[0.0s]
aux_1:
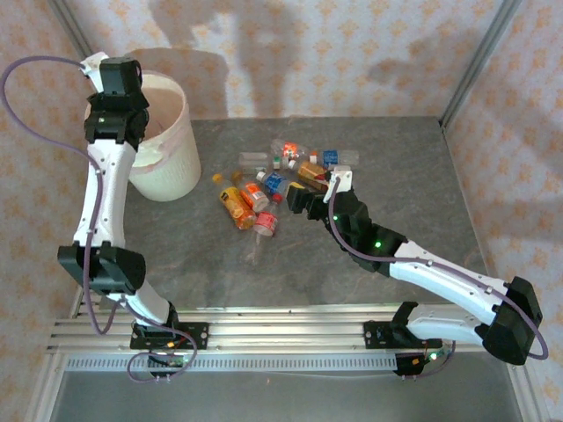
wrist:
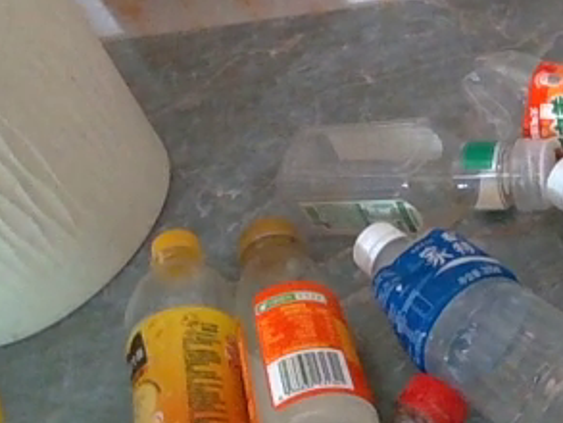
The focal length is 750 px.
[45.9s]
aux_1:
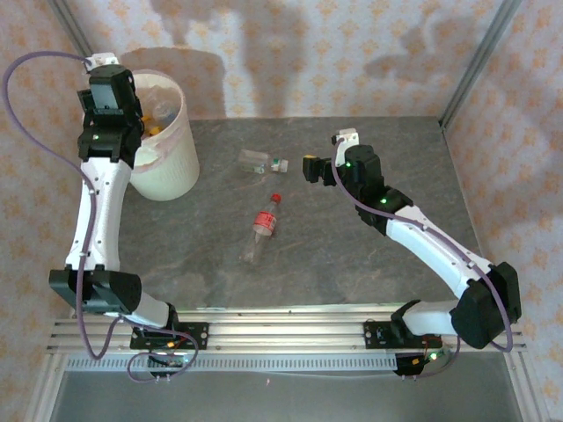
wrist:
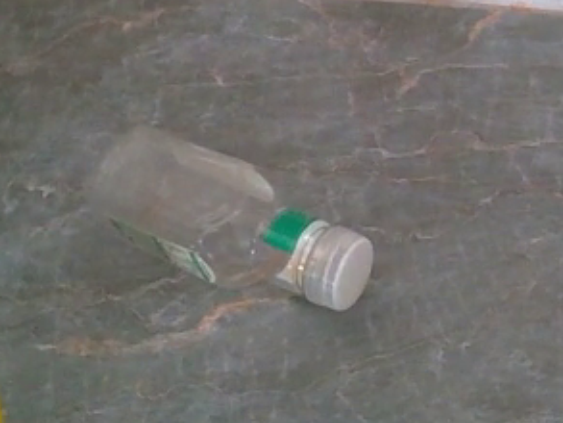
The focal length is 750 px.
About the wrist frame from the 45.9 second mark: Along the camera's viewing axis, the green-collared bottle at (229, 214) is 0.393 meters out.
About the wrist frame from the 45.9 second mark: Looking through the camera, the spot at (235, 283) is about 0.418 meters away.
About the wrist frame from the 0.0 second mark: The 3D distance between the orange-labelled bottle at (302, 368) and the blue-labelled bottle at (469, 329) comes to 0.079 meters.
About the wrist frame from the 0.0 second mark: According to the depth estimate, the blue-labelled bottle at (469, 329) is 0.330 meters from the camera.
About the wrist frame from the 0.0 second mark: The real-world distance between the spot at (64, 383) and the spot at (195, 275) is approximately 0.129 meters.
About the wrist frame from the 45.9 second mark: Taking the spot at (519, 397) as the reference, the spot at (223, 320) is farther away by 0.067 meters.
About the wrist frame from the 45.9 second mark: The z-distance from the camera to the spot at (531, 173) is 0.429 meters.
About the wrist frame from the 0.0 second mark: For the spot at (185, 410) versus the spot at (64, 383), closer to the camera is the spot at (185, 410).
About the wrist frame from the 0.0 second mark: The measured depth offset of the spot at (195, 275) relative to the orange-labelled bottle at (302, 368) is 0.088 meters.
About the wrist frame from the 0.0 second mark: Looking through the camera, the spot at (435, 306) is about 0.347 meters away.
